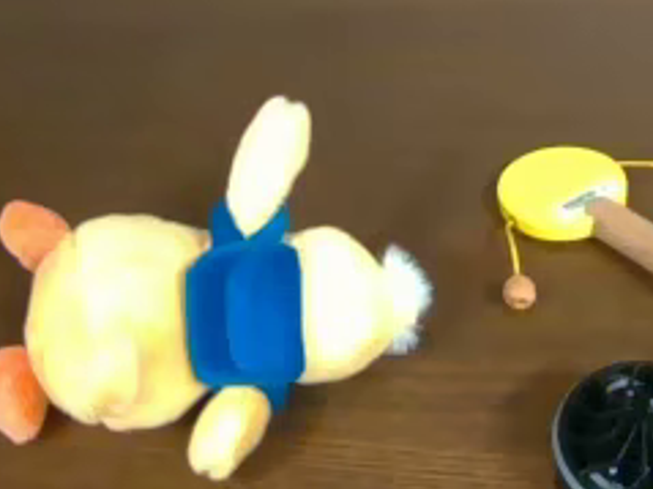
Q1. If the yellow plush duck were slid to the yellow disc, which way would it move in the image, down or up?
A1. up

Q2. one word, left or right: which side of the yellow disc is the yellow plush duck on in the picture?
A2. left

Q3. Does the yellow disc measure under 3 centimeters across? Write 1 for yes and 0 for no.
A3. 0

